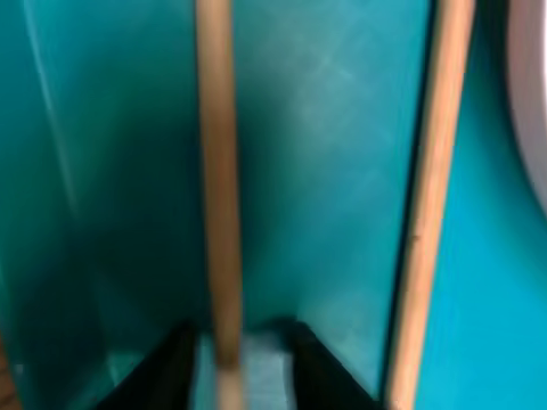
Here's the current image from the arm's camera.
Of the pair pixel x=327, y=146 and pixel x=326, y=384, the one farther out is pixel x=327, y=146.
The distance between the lens and pixel x=103, y=95 is 8.3 cm.
Along the camera's viewing axis, pixel x=545, y=111 is 7.7 cm out.
